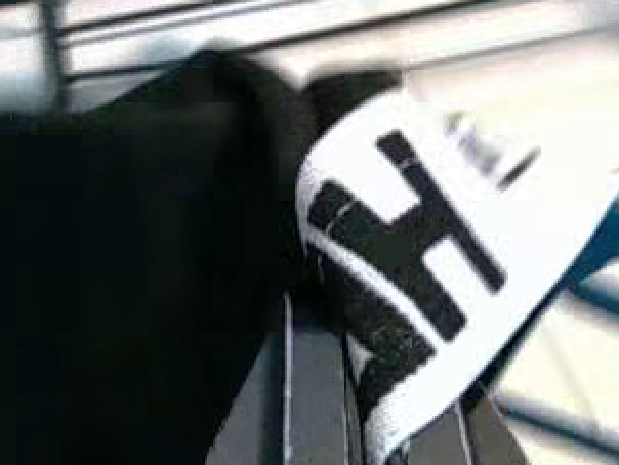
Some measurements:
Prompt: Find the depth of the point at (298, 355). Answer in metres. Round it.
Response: Approximately 0.08 m

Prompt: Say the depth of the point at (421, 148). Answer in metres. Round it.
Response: Approximately 0.09 m

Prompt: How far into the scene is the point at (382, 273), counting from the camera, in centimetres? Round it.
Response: Approximately 8 cm

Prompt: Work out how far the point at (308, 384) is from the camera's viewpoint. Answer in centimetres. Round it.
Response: Approximately 8 cm

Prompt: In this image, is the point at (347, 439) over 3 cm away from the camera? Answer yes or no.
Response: Yes

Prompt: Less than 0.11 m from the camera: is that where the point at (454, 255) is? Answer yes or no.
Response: Yes

